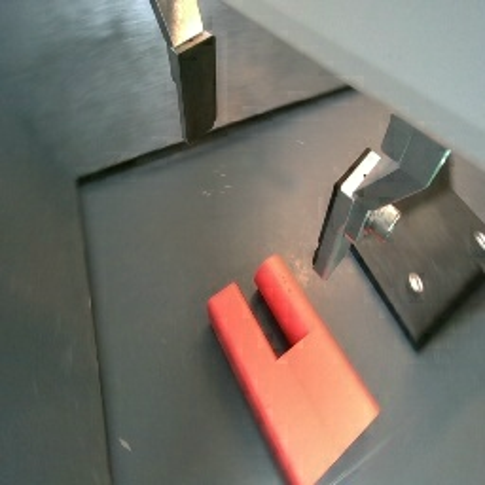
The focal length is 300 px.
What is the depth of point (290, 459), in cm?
15.7
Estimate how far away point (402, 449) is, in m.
0.181
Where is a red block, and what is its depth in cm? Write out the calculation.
Position in the image: (311, 404)
Edges: (248, 398), (334, 342)
Apparent size = √((334 − 248)² + (398 − 342)²) = 103 px
Real size ≈ 6.0 cm
Depth = focal length × real size / apparent size = 300 × 6.0 / 103 = 17.5 cm
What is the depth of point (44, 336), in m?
0.175
